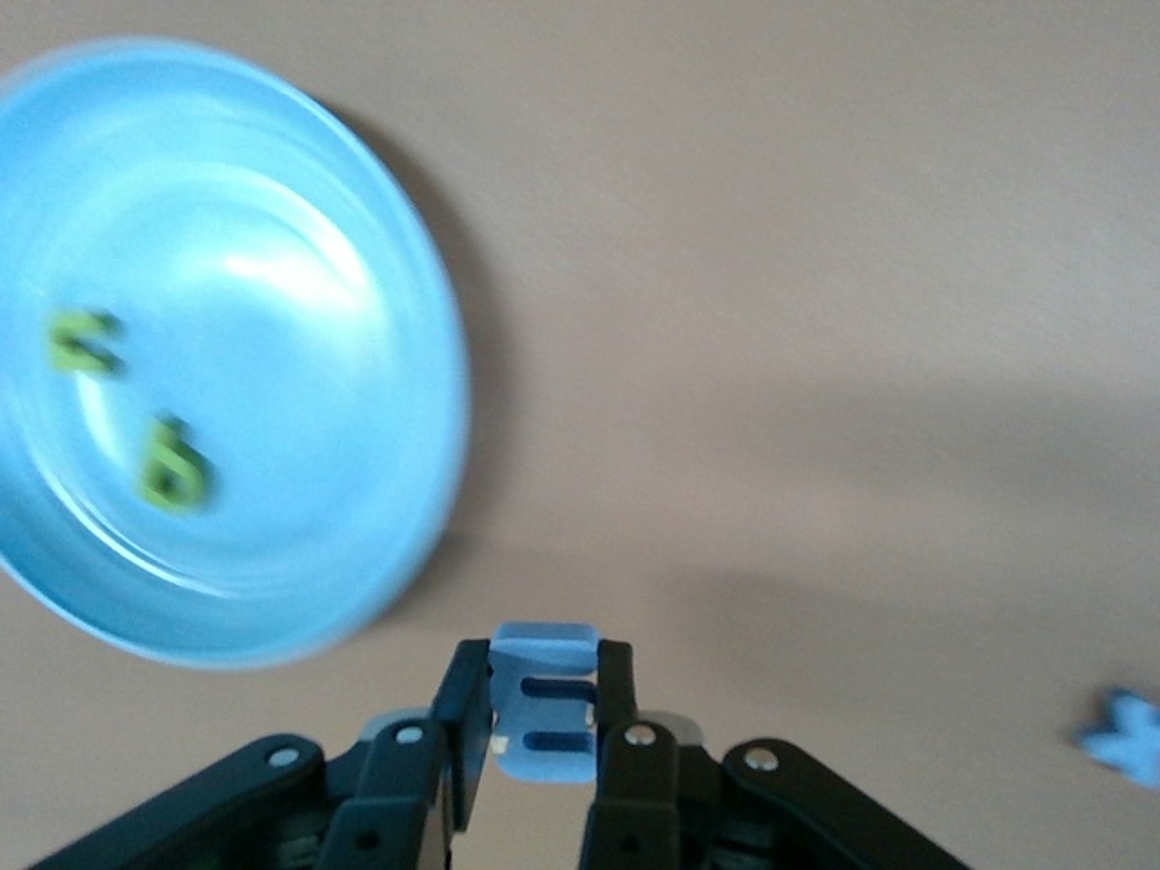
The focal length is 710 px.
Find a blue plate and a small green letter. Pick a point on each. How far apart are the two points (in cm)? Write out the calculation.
Blue plate: at (236, 354), depth ≈ 24.4 cm
Small green letter: at (174, 479), depth ≈ 25.3 cm
Offset across the image ≈ 5.2 cm
Depth offset = 25.3 − 24.4 = 0.9 cm
Distance = √(offset across the image² + depth offset²) = √(5.2² + 0.9²) = 5.3 cm
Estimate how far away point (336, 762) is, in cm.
11.9
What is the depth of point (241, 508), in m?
0.252
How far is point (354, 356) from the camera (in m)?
0.237
